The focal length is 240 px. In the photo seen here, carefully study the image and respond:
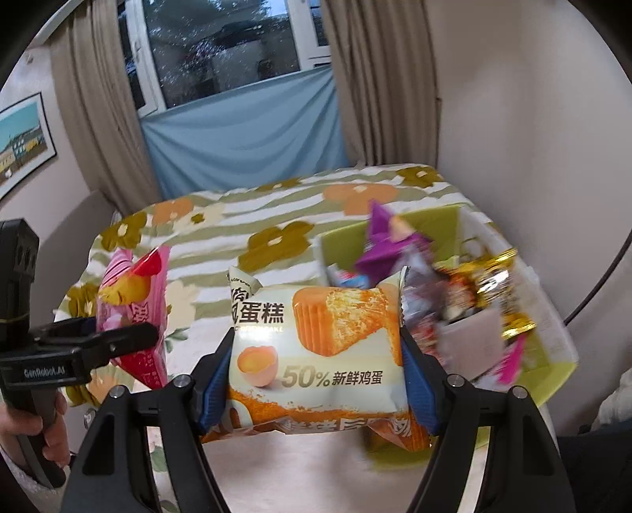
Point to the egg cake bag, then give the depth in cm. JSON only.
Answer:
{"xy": [320, 347], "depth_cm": 9.3}

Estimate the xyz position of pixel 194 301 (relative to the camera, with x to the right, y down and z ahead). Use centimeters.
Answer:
(-39.2, 10.5, 70.0)

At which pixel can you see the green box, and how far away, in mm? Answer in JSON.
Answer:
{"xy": [430, 220], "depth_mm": 352}

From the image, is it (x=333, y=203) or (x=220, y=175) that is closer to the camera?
(x=333, y=203)

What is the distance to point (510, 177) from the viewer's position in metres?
0.688

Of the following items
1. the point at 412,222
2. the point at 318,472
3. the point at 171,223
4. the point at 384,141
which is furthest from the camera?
the point at 384,141

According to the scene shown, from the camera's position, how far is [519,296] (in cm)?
23.4

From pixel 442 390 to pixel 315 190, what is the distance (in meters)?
1.005

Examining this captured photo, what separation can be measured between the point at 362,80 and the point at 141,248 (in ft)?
4.350

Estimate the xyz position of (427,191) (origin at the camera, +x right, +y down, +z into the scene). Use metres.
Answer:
(0.468, -0.323, 0.910)

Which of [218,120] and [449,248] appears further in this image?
[218,120]

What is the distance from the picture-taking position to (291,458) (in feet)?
0.798

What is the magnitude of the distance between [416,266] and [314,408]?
19.6cm

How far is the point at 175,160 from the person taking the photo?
1.183m

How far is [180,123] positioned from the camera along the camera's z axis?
1048 mm

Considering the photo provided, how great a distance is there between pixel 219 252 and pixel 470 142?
123.1 cm

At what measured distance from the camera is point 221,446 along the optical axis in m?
0.259

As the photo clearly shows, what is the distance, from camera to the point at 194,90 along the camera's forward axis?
37.73 inches

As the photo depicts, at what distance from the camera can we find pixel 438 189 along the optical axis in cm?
91.3
